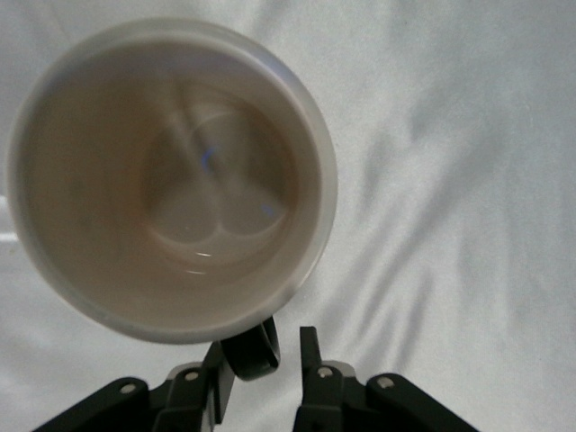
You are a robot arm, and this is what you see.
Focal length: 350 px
Q: At what distance from the camera does pixel (298,124) appear, in m?
A: About 0.180 m.
Q: Which is nearest the camera out of pixel (7,173) and pixel (284,333)?
A: Pixel (7,173).
Q: How far into the scene is pixel (38,52), counting from the camera, in m?
A: About 0.173 m.
Q: What's the distance between pixel (364,164) and pixel (556,49), in m?
A: About 0.128 m.
Q: Checking: how far is pixel (96,238) from my camera right now, in m?
A: About 0.140 m.
Q: Taking depth into account, what's the distance between pixel (284,333) and pixel (96,238), in m?
A: About 0.109 m.
Q: please estimate depth for pixel (364,164)
[m]
A: About 0.192 m.
Q: please estimate depth for pixel (556,49)
[m]
A: About 0.196 m.
